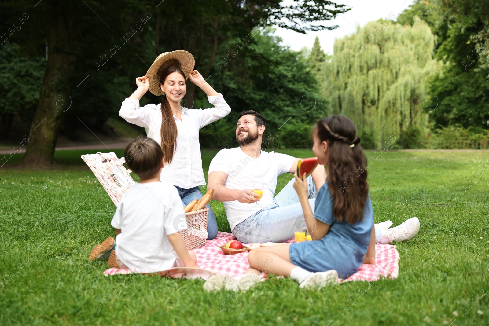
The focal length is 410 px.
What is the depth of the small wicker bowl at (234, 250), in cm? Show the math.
Endpoints: (219, 247), (248, 249)
Real size ~ 28.0 cm
Size in pixels = sqrt((248 - 219)**2 + (249 - 247)**2) = 29 px
Depth = focal length * real size / size in pixels = 410 * 28.0 / 29 = 395.9 cm
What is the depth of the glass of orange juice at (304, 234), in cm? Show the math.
Endpoints: (294, 238), (311, 238)
Real size ~ 16.8 cm
Size in pixels = 311 - 294 = 17 px
Depth = focal length * real size / size in pixels = 410 * 16.8 / 17 = 405.2 cm
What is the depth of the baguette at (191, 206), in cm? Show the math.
Endpoints: (184, 212), (198, 199)
Real size ~ 19.8 cm
Size in pixels = sqrt((198 - 184)**2 + (212 - 199)**2) = 19 px
Depth = focal length * real size / size in pixels = 410 * 19.8 / 19 = 427.3 cm
